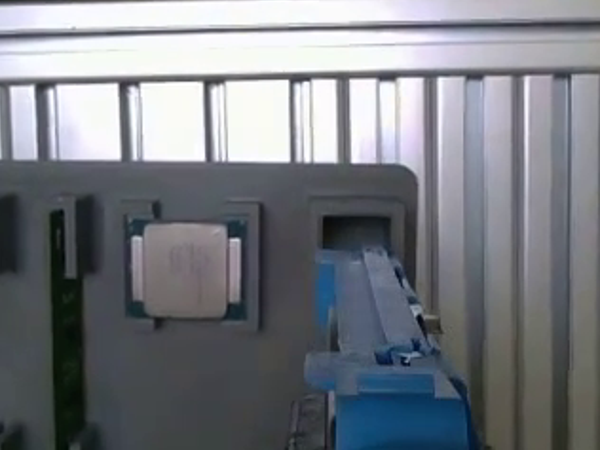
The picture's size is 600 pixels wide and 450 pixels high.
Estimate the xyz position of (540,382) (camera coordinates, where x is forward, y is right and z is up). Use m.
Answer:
(0.350, 0.113, -0.074)

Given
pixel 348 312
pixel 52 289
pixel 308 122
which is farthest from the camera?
pixel 308 122

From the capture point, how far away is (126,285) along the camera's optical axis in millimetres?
337

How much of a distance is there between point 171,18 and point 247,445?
20.1cm

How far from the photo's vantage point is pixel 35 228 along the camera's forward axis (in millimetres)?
343

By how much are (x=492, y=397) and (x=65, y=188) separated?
0.221 metres

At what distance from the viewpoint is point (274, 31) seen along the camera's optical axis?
1.109 ft

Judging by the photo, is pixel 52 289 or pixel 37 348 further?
pixel 37 348

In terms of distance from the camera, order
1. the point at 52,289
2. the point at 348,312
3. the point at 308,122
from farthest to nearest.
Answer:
the point at 308,122, the point at 52,289, the point at 348,312

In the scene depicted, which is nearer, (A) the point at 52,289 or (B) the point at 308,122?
(A) the point at 52,289

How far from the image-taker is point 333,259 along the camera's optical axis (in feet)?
0.689

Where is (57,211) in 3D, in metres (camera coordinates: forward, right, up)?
(0.321, -0.103, 0.006)

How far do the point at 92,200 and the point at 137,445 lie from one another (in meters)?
0.117

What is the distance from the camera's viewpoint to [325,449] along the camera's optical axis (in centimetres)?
11.7

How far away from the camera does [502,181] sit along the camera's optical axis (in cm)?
34.1

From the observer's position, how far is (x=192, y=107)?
34.3 centimetres

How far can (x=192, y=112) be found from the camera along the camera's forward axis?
343 mm

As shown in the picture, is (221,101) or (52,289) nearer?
(52,289)

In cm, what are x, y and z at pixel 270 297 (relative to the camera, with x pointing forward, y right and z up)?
(34.3, -1.3, -3.3)

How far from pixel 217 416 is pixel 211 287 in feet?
0.213

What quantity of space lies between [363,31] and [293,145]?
0.061m

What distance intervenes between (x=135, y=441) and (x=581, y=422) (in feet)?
0.692

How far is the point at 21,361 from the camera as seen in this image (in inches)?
13.91
